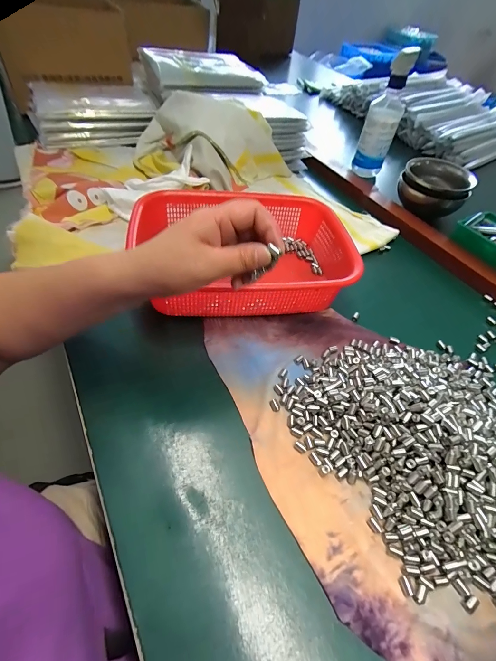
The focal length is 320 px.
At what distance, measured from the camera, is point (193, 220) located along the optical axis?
0.235 meters

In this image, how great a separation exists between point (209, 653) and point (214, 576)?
1.62 inches

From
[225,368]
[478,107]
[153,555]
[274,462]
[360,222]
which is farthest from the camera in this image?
[478,107]

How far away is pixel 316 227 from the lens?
0.500m

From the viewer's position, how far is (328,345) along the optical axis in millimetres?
397

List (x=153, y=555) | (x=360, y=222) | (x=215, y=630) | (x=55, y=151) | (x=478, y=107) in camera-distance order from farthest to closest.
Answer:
(x=478, y=107), (x=55, y=151), (x=360, y=222), (x=153, y=555), (x=215, y=630)

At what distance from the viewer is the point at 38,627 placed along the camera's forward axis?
20.4 cm

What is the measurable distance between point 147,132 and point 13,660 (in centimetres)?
79.3

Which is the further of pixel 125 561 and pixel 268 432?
pixel 268 432

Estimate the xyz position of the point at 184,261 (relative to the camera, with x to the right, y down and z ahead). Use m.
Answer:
(-0.047, -0.051, 0.234)

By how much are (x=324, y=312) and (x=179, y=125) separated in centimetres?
51.8

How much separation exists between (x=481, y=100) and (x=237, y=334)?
114.5cm

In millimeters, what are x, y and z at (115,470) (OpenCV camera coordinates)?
(-117, 124, 279)

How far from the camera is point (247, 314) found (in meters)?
0.403

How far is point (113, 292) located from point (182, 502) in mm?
186

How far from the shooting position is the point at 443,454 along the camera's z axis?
0.281 metres

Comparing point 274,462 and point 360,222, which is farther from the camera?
point 360,222

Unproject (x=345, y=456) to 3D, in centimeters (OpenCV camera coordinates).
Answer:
(9.4, 12.1, 30.5)

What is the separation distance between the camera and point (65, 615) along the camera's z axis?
0.234 meters

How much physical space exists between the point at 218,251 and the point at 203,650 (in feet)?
0.913

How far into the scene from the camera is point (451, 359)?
1.304 feet

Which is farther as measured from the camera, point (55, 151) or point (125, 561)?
point (55, 151)

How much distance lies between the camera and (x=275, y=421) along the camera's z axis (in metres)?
0.323
